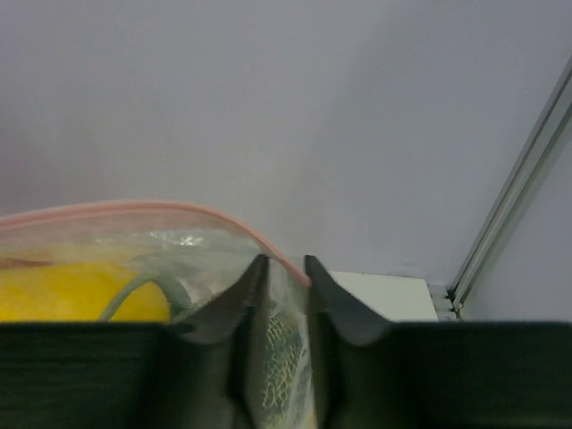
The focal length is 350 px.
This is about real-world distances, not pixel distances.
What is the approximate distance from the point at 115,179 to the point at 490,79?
568 millimetres

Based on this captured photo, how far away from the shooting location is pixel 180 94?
1.572 ft

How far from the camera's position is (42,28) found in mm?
435

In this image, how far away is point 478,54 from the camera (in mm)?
433

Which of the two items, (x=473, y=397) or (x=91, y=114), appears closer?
(x=473, y=397)

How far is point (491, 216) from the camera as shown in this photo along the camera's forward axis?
0.57 m

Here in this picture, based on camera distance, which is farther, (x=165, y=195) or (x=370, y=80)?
(x=165, y=195)

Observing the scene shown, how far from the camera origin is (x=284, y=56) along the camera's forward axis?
44.5 centimetres

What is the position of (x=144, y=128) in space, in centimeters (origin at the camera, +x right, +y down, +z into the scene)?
(-21.3, -13.2, 51.1)

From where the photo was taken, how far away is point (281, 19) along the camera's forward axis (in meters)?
0.42

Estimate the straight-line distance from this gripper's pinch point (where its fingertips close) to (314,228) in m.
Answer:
0.46

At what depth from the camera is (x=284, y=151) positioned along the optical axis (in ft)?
1.72

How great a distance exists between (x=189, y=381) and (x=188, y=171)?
1.774ft

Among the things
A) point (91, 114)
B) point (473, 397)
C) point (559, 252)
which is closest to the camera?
point (473, 397)

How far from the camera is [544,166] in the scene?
0.48m

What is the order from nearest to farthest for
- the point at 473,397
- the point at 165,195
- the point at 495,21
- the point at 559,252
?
the point at 473,397 < the point at 495,21 < the point at 559,252 < the point at 165,195

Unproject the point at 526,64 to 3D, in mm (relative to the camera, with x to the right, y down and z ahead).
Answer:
(300, -195, 438)

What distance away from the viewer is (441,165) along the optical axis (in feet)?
1.73

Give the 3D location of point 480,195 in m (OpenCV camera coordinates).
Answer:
(0.305, -0.037, 0.556)

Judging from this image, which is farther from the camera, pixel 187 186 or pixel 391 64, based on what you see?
pixel 187 186

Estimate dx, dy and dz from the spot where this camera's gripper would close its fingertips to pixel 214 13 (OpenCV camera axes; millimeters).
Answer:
(-89, -266, 269)

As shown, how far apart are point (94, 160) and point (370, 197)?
443 millimetres

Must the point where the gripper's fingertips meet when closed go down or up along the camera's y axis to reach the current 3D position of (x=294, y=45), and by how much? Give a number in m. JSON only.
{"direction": "up", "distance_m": 0.237}

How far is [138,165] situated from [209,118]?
5.75 inches

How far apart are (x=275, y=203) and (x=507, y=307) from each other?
1.307 feet

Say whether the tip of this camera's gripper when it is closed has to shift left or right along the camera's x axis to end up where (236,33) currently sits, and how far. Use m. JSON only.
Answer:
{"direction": "left", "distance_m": 0.064}

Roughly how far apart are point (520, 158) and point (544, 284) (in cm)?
18.2
